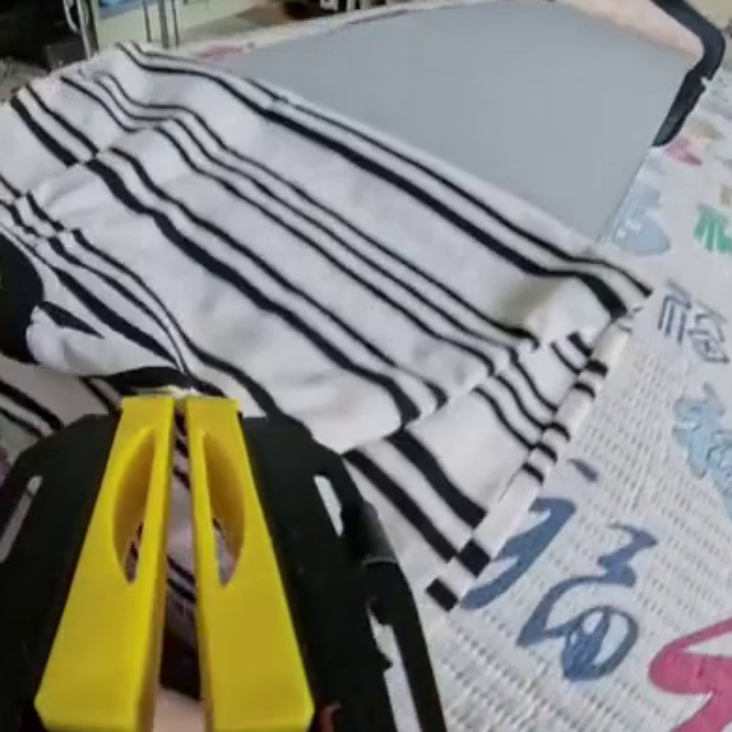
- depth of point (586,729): 20 centimetres
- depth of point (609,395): 32 centimetres
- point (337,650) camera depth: 7 centimetres
